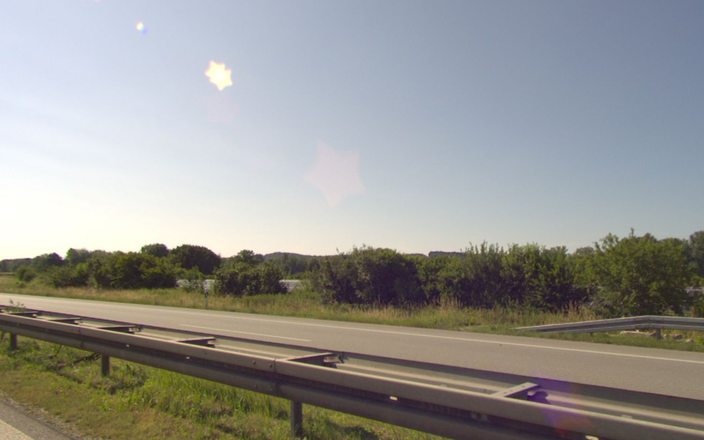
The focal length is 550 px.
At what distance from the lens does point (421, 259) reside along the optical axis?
114 feet

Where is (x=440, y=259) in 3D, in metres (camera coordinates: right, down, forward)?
(5.19, 2.24, 31.96)

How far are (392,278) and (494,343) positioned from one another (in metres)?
19.3

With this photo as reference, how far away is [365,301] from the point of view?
111 ft

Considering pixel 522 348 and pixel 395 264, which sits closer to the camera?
pixel 522 348

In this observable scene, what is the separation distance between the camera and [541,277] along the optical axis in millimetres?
26108

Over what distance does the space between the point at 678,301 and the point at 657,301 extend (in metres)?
0.98

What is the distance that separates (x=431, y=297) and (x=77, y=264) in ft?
172

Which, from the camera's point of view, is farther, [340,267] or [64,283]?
[64,283]

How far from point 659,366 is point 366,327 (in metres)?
10.0

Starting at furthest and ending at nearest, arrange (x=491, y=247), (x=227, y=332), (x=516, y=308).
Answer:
(x=491, y=247) → (x=516, y=308) → (x=227, y=332)

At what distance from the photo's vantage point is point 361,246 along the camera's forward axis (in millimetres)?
34134

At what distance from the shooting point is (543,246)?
28.2 metres

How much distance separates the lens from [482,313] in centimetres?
2571

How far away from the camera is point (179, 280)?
5541 cm

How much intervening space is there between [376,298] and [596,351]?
2163 cm

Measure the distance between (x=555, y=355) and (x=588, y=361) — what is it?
91 cm

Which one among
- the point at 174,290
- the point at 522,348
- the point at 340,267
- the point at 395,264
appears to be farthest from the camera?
the point at 174,290

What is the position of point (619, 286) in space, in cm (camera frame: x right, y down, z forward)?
(1129, 269, 2278)

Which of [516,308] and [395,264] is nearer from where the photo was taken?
[516,308]

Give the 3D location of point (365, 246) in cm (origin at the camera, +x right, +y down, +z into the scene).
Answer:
(86, 163, 3434)

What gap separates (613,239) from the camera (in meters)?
23.5

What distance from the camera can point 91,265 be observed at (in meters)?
60.8
